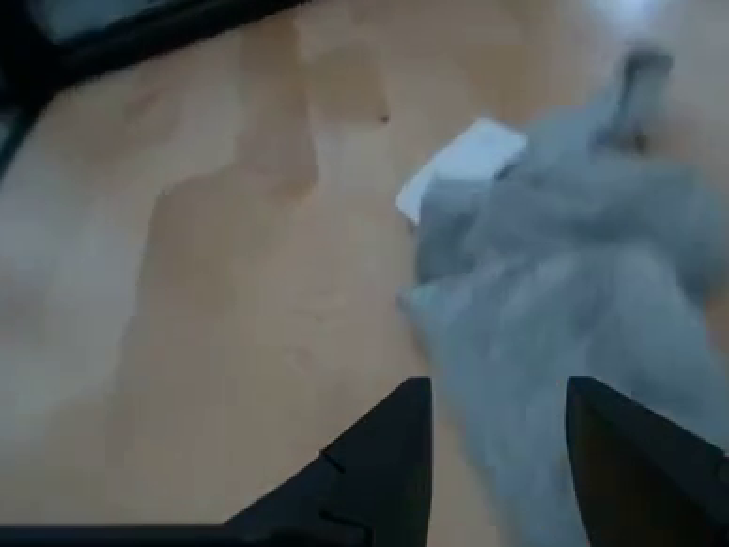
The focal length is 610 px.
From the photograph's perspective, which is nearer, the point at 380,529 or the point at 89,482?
the point at 380,529

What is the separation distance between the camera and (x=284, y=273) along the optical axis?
24.9 centimetres

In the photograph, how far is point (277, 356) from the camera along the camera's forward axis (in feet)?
0.706

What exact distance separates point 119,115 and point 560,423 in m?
0.406

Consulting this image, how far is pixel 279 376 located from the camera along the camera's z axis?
20.7 centimetres

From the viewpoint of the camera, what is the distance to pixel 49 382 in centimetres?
24.8

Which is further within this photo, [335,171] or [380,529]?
[335,171]

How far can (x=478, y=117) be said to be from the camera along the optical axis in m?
0.290

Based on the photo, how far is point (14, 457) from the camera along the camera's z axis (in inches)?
8.76

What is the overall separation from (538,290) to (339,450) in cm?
10.5

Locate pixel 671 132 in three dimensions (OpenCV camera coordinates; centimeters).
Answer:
(12.3, -5.7, 23.2)

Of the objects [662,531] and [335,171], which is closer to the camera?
[662,531]

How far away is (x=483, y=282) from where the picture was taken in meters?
0.175

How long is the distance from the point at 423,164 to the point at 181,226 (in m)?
0.121

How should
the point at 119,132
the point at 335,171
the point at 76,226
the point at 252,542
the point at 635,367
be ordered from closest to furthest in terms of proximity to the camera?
the point at 252,542
the point at 635,367
the point at 335,171
the point at 76,226
the point at 119,132

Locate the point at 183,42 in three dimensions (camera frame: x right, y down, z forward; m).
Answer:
(-0.146, -0.189, 0.525)

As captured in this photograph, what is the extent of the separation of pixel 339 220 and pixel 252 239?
0.041m

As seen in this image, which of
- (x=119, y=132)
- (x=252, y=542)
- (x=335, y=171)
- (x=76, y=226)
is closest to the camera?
(x=252, y=542)

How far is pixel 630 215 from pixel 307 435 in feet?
0.379

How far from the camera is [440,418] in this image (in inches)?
6.78

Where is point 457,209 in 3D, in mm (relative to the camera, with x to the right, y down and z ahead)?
(29, -20, 187)

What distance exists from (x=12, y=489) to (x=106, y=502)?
4.1 cm

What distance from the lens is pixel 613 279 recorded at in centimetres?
15.6
